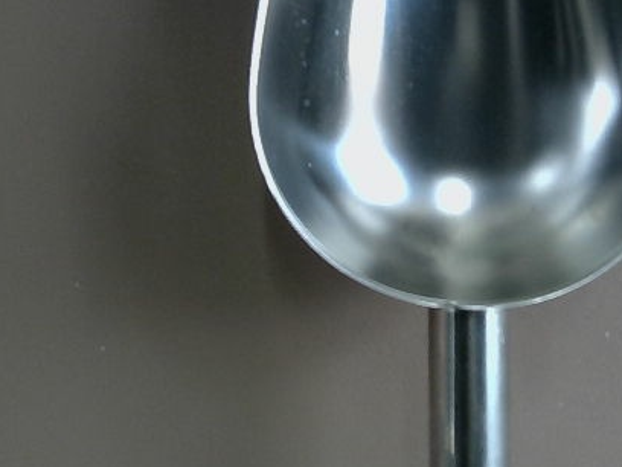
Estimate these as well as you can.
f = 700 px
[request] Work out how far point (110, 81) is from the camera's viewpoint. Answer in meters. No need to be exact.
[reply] 0.21 meters
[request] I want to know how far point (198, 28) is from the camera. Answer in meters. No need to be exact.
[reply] 0.20 meters
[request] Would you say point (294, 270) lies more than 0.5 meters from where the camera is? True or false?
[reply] false
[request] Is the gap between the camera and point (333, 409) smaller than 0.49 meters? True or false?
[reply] true
